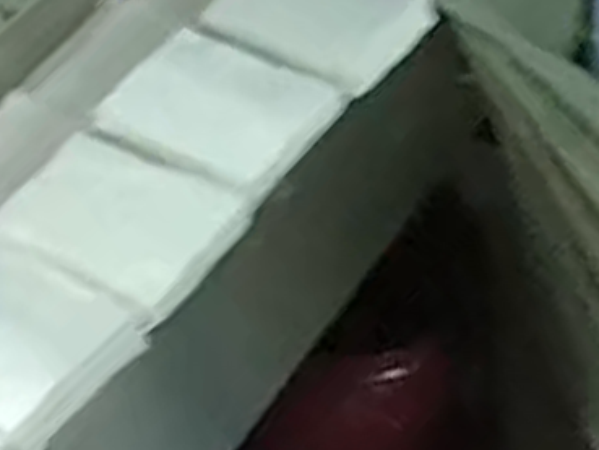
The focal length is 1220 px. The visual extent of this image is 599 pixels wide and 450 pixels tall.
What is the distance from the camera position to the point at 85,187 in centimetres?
54.9

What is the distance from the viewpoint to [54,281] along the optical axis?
1.679 ft

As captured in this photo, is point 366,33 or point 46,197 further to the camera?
point 366,33

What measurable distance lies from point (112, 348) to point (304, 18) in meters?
0.220

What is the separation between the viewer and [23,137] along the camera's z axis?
0.646 metres

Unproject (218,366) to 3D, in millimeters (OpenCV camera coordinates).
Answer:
(-58, 101, 866)

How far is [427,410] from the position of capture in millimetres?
1191

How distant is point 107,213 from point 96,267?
30 millimetres

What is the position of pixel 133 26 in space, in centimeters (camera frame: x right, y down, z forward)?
(-9.7, -11.5, 71.6)

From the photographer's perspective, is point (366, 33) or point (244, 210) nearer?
point (244, 210)

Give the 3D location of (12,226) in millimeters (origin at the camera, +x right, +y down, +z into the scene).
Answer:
(-127, 1, 533)

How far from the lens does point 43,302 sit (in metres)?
0.505

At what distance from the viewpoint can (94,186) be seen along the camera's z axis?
549 mm

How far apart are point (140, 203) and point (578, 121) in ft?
0.938

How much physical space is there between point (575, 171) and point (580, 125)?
33 millimetres

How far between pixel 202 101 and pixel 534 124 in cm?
21.8

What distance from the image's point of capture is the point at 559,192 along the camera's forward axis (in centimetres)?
74.0

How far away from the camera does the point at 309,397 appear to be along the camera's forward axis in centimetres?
126.6

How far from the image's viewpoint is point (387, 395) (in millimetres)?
1204

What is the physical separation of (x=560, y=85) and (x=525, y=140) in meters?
0.041
